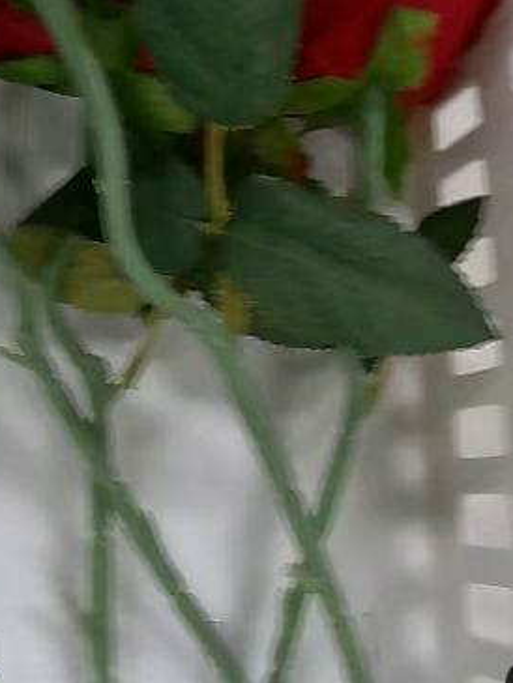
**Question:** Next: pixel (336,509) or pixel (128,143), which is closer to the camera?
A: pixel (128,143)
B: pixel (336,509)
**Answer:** A: pixel (128,143)

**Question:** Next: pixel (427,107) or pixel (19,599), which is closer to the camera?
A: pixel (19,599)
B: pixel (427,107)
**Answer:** A: pixel (19,599)

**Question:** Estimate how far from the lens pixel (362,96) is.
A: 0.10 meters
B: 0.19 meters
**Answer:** B: 0.19 meters

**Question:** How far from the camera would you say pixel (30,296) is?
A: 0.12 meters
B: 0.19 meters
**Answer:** B: 0.19 meters

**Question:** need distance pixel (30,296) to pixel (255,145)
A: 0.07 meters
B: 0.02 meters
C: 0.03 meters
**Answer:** A: 0.07 meters

